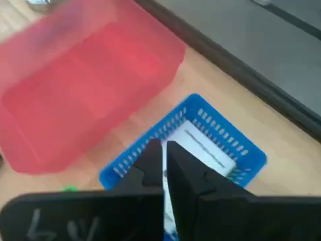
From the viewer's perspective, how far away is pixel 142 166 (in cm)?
7.7

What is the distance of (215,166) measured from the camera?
0.28 metres

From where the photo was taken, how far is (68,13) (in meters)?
0.33

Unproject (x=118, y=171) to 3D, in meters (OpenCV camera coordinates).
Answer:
(-0.048, 0.058, 0.249)

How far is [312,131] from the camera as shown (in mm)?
307

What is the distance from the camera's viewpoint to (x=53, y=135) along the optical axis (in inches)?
12.03

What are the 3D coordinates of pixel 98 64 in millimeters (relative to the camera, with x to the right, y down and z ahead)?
(-102, -92, 354)

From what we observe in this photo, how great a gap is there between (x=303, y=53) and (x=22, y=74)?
41.97 inches

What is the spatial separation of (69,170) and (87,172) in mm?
26

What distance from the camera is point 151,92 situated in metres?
0.31

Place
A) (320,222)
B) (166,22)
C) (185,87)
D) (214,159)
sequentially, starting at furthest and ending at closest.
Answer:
(166,22), (185,87), (214,159), (320,222)

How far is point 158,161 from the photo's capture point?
0.268ft

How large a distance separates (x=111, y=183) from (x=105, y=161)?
0.06 m

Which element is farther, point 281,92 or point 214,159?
point 281,92

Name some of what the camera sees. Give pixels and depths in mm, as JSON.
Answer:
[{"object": "white packet", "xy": [203, 150], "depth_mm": 280}, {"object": "blue bin", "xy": [201, 134], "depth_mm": 291}]

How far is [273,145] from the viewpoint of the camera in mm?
308

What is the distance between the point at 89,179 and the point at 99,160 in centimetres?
2.7

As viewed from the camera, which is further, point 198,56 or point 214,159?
point 198,56
